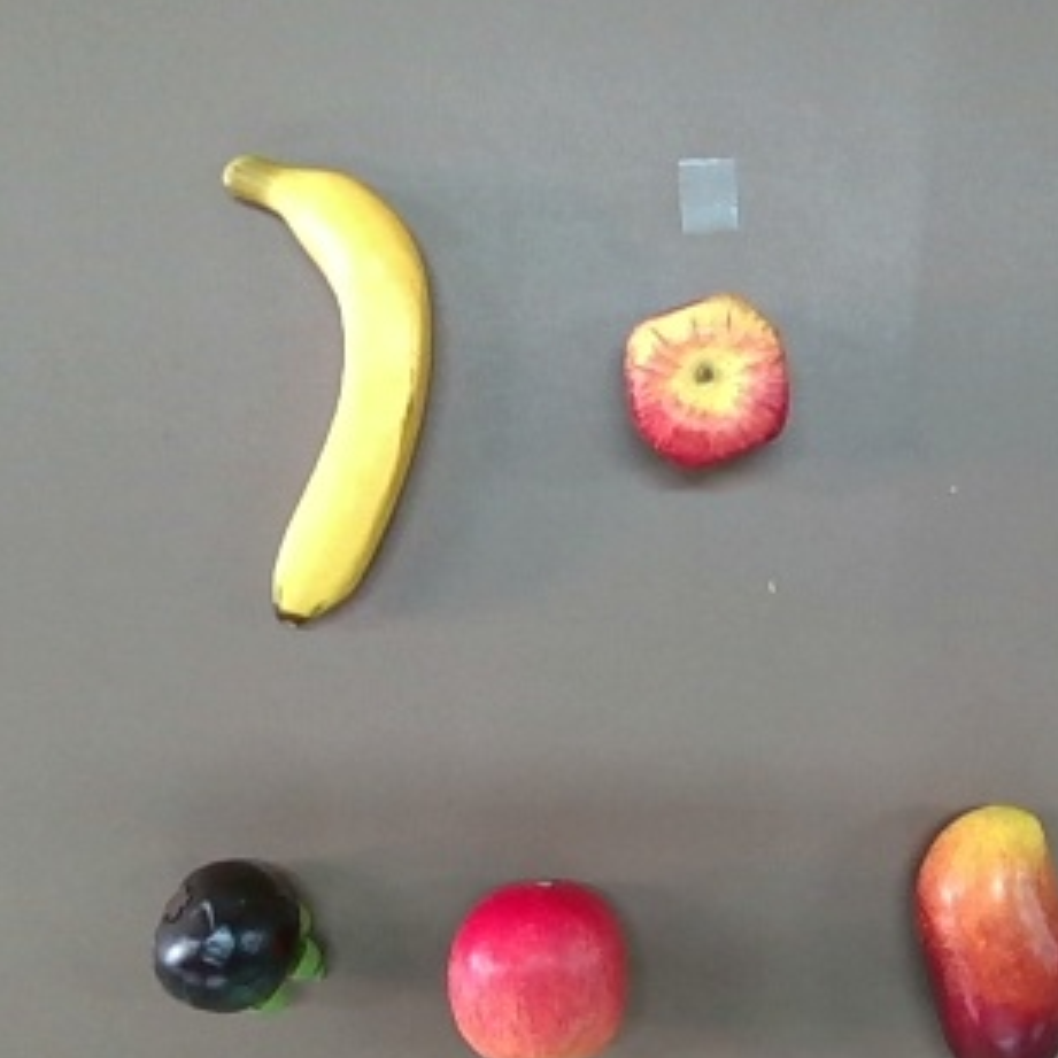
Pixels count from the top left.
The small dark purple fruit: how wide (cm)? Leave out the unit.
5.9

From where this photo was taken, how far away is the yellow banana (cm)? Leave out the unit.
53.5

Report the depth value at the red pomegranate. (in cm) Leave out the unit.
53.3

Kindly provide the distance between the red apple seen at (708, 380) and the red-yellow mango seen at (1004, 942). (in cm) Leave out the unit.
26.0

